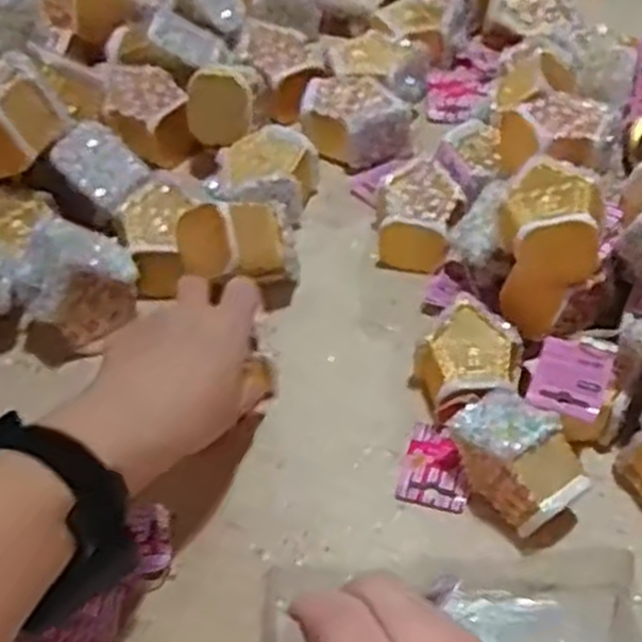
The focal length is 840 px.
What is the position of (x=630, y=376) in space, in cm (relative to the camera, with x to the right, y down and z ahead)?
(19.6, 3.4, 51.6)

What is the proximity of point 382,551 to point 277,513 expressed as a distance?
68 millimetres

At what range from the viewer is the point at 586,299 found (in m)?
0.593

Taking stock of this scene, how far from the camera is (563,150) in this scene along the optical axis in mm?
592

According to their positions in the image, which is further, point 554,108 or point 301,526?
point 554,108

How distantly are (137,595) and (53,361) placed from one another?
0.654 feet

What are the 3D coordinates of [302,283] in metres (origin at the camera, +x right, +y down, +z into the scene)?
(-0.011, -0.025, 0.649)

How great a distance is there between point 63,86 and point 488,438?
43.6cm

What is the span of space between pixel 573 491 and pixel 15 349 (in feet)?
1.290

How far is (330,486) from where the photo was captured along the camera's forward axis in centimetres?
52.9

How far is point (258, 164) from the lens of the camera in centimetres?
67.0

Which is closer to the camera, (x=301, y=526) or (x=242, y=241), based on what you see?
(x=301, y=526)

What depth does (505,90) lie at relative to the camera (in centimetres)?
69.3

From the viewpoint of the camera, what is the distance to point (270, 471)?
53.6 centimetres

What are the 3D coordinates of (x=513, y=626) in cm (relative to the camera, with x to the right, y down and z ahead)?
(11.2, 17.8, 46.4)

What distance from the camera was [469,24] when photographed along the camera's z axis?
82.8 cm

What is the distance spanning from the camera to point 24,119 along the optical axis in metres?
0.639

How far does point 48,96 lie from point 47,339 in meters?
0.165

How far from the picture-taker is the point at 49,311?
0.573m

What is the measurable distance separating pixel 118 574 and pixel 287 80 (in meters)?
0.450
